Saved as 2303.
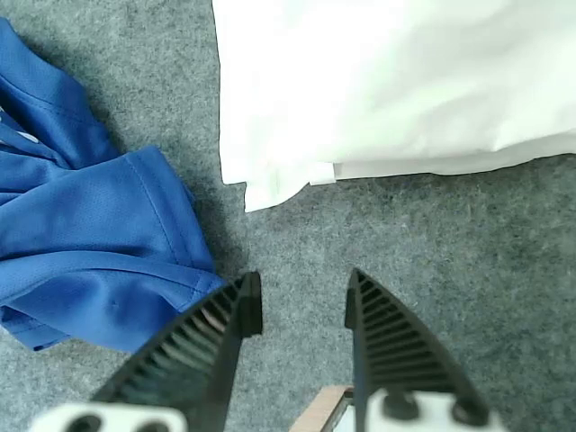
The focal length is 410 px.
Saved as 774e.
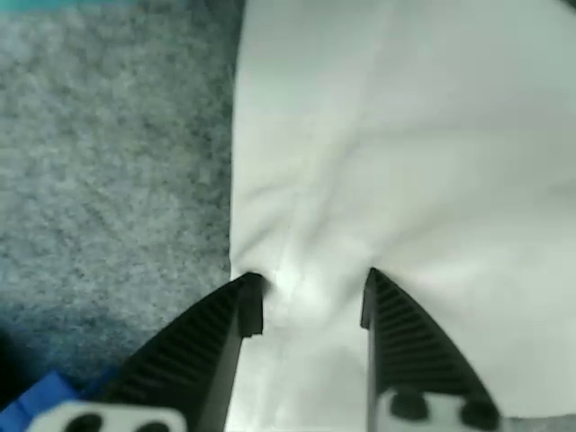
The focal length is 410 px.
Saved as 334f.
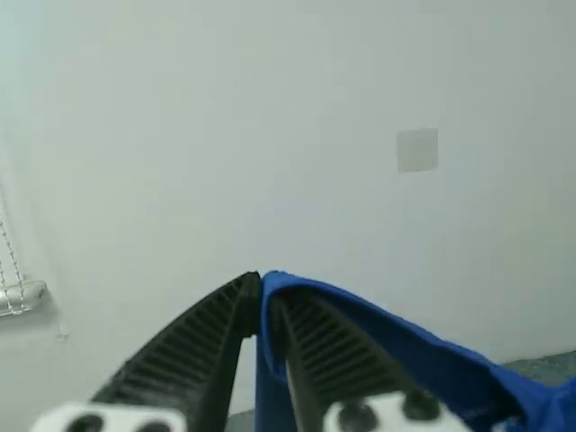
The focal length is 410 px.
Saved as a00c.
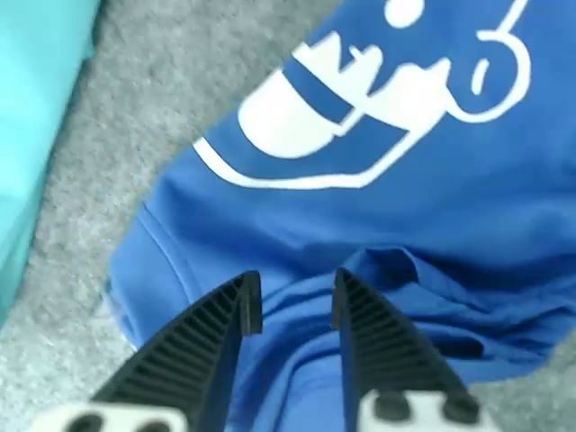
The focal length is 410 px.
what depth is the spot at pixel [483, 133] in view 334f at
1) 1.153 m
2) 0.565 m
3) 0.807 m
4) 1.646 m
2)
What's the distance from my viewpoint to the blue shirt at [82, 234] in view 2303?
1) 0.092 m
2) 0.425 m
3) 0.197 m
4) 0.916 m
3)
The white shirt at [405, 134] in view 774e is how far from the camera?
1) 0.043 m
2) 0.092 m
2)
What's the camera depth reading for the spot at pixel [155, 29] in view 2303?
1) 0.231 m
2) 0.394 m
1)
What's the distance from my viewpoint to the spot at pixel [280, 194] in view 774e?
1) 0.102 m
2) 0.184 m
1)
